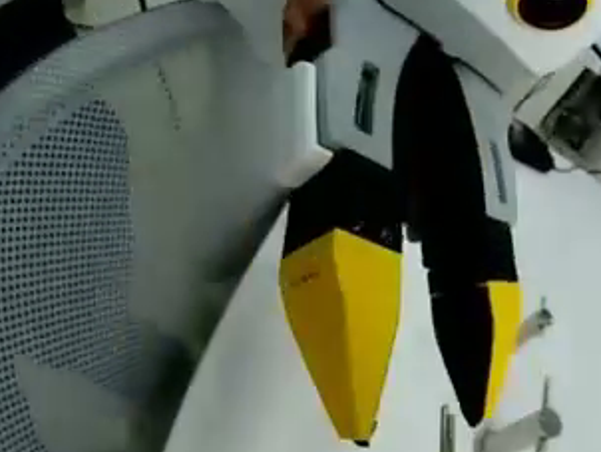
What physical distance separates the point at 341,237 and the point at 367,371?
3.2 cm

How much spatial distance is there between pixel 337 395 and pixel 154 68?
0.662ft

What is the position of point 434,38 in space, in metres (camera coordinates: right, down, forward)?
(0.042, -0.069, 0.136)

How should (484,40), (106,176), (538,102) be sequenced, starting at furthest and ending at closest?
(538,102) > (106,176) > (484,40)

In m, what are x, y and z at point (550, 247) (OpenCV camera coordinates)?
(0.252, 0.014, 0.377)

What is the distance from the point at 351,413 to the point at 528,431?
16.3 centimetres

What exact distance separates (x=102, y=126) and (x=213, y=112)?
0.079m

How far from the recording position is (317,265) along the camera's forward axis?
0.323 ft

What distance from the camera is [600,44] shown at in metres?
0.478

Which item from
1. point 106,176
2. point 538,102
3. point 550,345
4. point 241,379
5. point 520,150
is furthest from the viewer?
point 538,102

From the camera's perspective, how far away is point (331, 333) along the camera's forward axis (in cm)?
9.6

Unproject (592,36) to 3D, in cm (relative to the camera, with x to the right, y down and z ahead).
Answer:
(9.2, -7.4, 11.2)

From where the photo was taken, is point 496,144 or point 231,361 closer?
point 496,144

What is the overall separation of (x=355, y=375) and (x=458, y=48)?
117mm

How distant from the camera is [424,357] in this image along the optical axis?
26.8 centimetres

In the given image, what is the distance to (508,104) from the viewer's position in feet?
0.511

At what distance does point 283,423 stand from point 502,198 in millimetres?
172

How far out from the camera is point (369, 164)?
0.106m

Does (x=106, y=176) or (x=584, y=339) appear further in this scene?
(x=584, y=339)

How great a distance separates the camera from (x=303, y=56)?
0.443 feet

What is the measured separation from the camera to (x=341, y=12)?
11.5 cm

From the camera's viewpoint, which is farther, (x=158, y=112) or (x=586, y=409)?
(x=586, y=409)

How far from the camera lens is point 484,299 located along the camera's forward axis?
0.120 m
